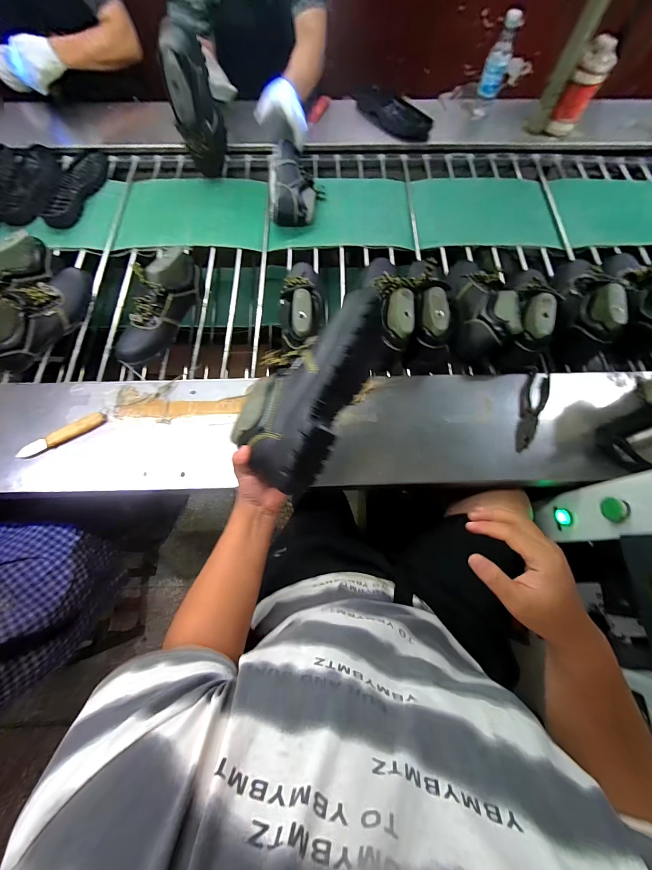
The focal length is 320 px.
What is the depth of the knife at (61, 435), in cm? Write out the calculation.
Edges: (16, 458), (105, 415)
Real size across the view ≈ 19.7 cm
Apparent size = √((105 - 16)² + (458 - 415)²) = 99 px
Depth = focal length · real size / apparent size = 320 · 19.7 / 99 = 63.7 cm
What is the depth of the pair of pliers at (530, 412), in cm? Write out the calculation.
Edges: (536, 371), (520, 452)
Real size across the view ≈ 17.1 cm
Apparent size = √((536 - 520)² + (452 - 371)²) = 83 px
Depth = focal length · real size / apparent size = 320 · 17.1 / 83 = 65.9 cm
